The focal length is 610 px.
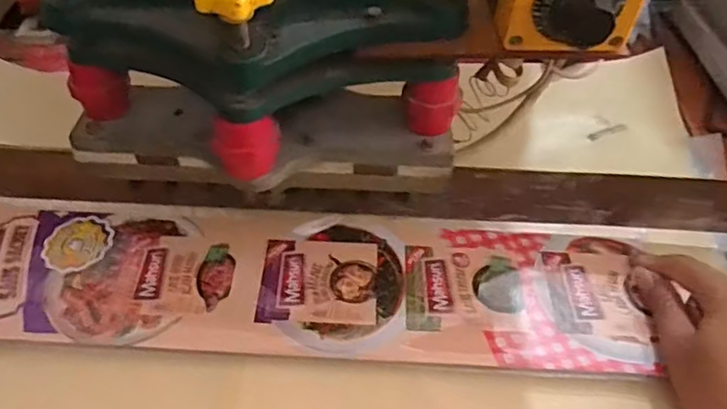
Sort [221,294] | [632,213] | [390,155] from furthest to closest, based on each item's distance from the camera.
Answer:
[632,213], [221,294], [390,155]

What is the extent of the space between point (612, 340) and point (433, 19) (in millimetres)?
255

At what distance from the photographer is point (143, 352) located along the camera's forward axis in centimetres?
41.0

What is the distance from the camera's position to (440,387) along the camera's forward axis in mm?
407

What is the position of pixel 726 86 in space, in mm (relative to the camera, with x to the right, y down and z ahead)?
(350, -113, 598)

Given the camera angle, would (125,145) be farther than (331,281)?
No

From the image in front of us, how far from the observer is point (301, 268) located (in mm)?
464

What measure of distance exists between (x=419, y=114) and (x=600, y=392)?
219 mm

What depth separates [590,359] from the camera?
1.381 feet

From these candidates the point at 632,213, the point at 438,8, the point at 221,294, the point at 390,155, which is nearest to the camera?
the point at 438,8

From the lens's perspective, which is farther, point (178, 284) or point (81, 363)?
point (178, 284)

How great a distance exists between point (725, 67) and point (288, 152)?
462 millimetres

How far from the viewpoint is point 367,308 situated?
1.450 feet

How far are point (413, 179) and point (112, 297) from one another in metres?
0.238

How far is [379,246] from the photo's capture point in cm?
48.3

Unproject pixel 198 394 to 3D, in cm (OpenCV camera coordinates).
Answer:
(-11.0, 12.7, 40.0)

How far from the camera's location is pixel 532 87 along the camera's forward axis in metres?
0.435

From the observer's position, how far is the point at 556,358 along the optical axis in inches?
16.56

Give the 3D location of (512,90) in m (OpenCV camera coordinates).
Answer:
(0.106, -0.081, 0.435)

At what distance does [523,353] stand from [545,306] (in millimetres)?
45

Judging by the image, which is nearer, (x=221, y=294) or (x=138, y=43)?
(x=138, y=43)

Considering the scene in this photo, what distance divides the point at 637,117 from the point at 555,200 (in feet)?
0.541

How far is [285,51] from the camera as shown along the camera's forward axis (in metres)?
0.327
